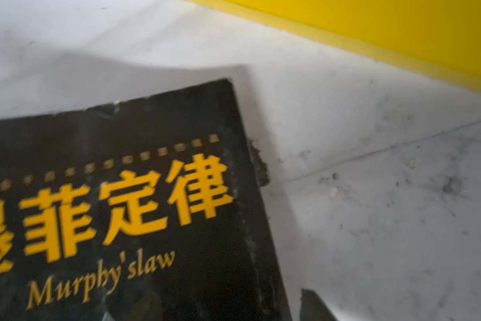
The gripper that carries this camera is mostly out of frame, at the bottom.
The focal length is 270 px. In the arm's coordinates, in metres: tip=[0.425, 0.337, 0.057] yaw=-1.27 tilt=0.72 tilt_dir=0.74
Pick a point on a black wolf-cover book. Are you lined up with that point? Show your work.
Black wolf-cover book: at (50, 215)
Where the gripper would land, going straight down: (242, 287)
Error right in the image ≈ -0.084 m
Error up in the image ≈ 0.029 m
Image right, in the arm's axes = (cos(yaw), sin(yaw)) = (cos(-1.27), sin(-1.27)) = (0.296, -0.955)
Image up, in the arm's axes = (-sin(yaw), cos(yaw)) = (0.955, 0.296)
Move = error right * image right + error up * image up = -0.084 * (0.296, -0.955) + 0.029 * (0.955, 0.296) = (0.003, 0.089) m
Goal = tip + move = (0.425, 0.337) + (0.003, 0.089) = (0.428, 0.426) m
Length of the move = sqrt(0.003^2 + 0.089^2) = 0.089 m
Lined up (within 0.02 m)? 0.089 >= 0.02, so no
